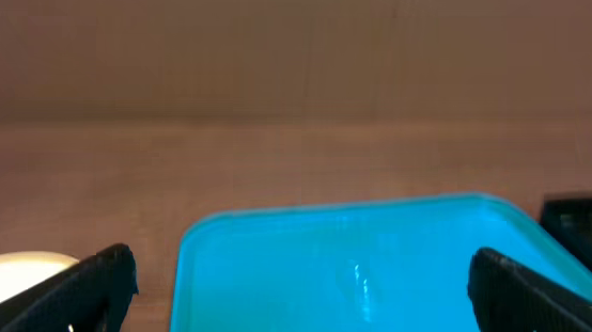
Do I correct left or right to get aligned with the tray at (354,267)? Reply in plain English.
The tray at (354,267) is positioned to the gripper's right.
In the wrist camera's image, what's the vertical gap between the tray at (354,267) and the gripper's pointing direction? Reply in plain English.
The TCP, moving up or down in the tool frame to center on the tray at (354,267), needs to go 20.3 cm down.
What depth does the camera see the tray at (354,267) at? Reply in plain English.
The z-distance from the camera to the tray at (354,267) is 35.8 cm.
